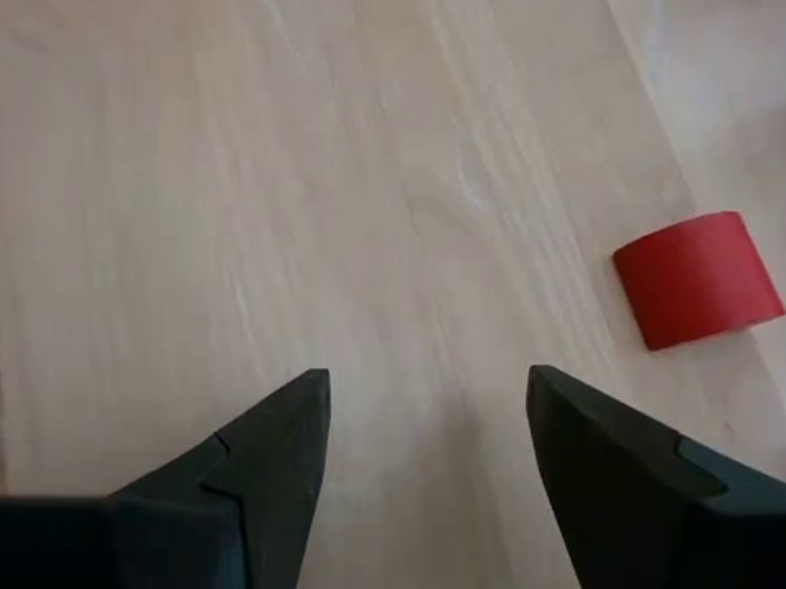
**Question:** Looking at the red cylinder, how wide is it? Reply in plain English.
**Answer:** That'd be about 3.4cm.

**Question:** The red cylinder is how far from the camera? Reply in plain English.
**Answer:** I'd estimate 13.2cm.

